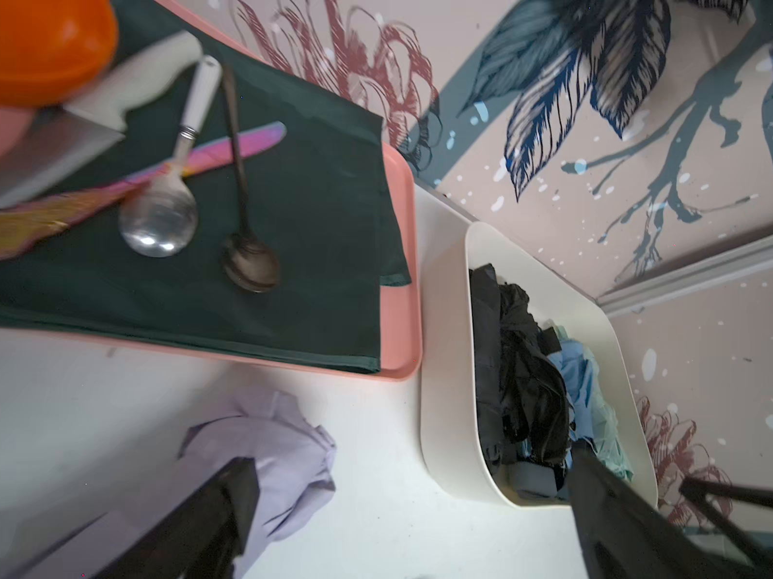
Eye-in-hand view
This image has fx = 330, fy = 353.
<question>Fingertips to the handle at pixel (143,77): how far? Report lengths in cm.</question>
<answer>roughly 29.3 cm</answer>
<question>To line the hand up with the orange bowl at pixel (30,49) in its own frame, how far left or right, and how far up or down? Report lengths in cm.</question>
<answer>Go 19.9 cm left and 11.4 cm up.</answer>
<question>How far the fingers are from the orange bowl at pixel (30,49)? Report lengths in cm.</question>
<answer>That's about 26.9 cm.</answer>
